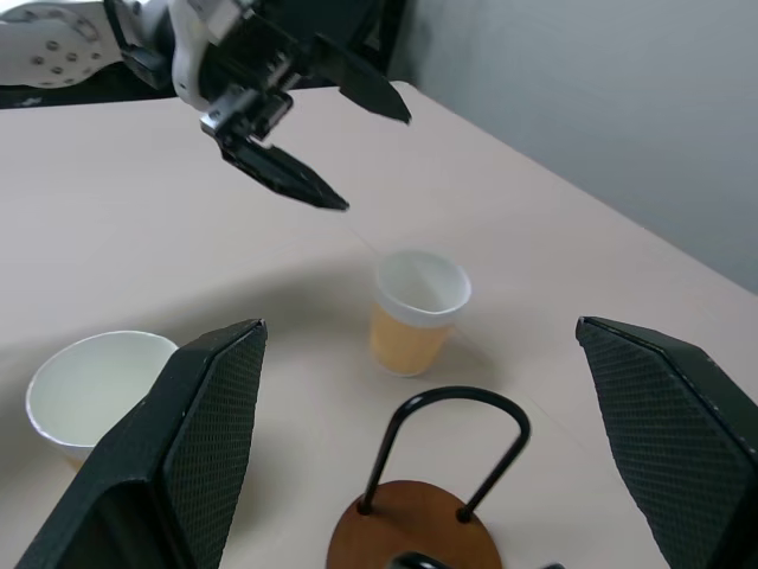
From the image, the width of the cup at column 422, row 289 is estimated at 6 cm.
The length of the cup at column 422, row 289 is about 10 cm.
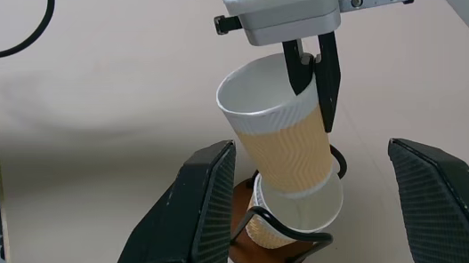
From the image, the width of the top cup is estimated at 5 cm.
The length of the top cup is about 11 cm.
